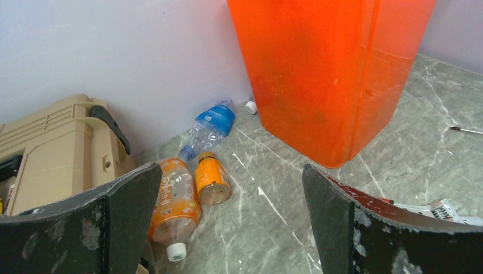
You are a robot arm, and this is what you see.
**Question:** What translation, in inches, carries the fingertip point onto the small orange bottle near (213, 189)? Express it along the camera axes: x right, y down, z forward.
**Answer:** [-1.8, 3.1, 12.3]

